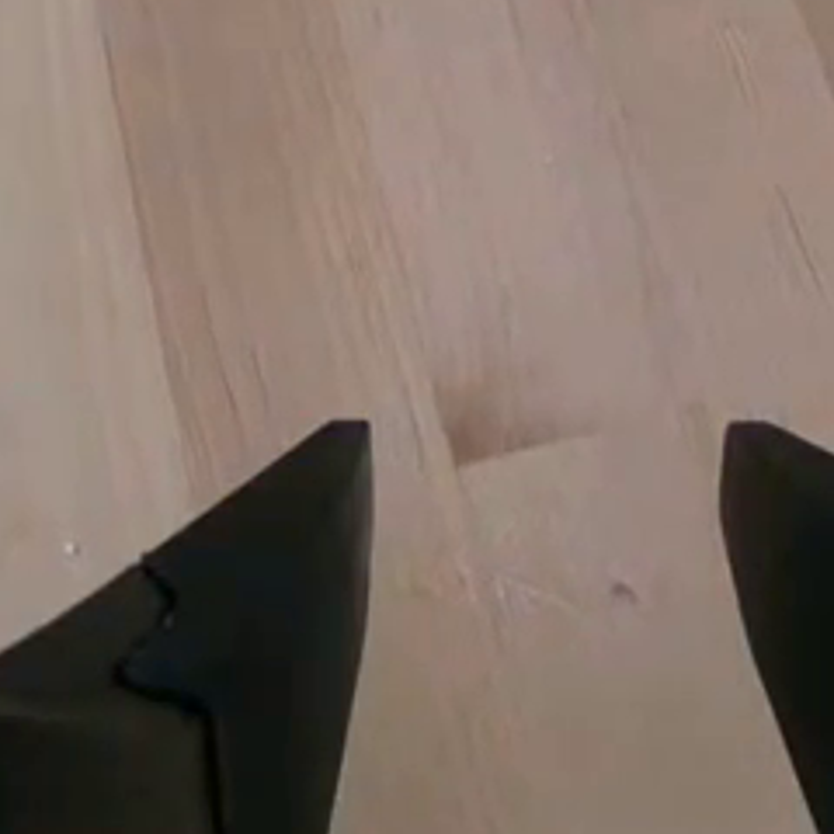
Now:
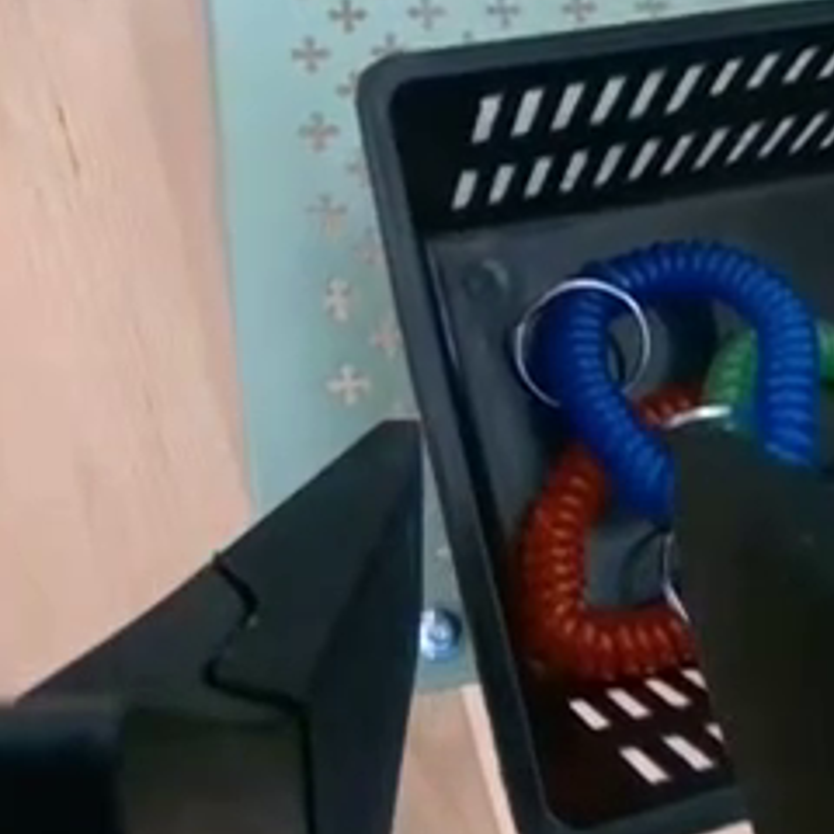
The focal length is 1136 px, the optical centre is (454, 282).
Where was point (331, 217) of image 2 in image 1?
out of view
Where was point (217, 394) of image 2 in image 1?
out of view
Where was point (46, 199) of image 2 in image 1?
out of view
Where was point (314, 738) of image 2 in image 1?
on the gripper
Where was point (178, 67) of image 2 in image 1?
out of view
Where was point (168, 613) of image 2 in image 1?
on the gripper
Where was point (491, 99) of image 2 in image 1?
out of view
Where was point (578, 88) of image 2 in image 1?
out of view
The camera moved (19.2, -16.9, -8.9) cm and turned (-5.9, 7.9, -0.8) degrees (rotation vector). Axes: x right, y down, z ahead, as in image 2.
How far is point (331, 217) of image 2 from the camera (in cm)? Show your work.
Match in image 1: out of view, so can't triangulate
Depth by eye ≈ 21.2 cm
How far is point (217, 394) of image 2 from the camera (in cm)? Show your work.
Match in image 1: out of view, so can't triangulate
Depth by eye ≈ 35.3 cm
